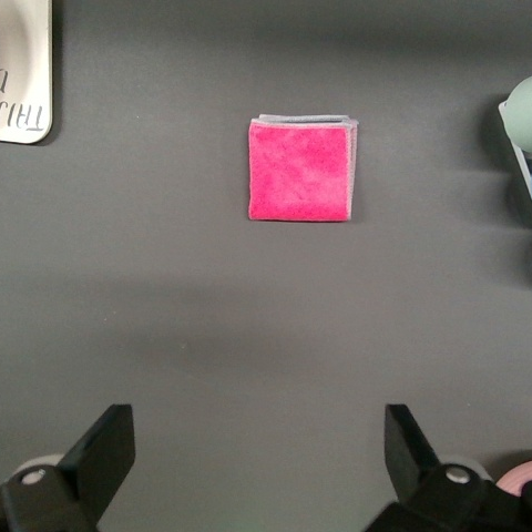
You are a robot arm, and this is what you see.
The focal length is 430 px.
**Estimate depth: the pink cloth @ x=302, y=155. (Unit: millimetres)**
That's 500 mm.

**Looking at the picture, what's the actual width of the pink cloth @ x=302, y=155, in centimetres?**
Probably around 12.1 cm.

